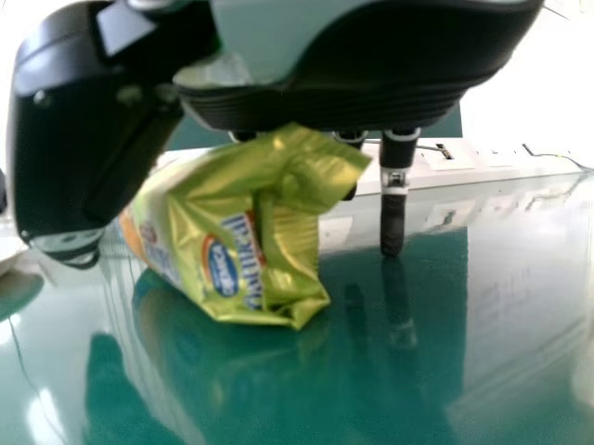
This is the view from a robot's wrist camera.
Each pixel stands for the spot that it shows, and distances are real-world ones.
Between the point at (193,134) and the point at (229,277), the distance is 18.7 in.
Between the point at (582,97) and the point at (462,184), the distance is 29.8 in.
Between the point at (467,190) and the point at (548,64), the distance is 26.5 in.
Between the point at (582,97) and the point at (462,184), the one more in the foreground is the point at (462,184).
The difference in camera distance, the point at (467,190) minus the point at (229,277), is 16.6 in.
In this photo, of the point at (193,134) and the point at (548,64), the one closer to the camera is the point at (193,134).
The distance between the lens and the point at (436,173) is 23.5 in.
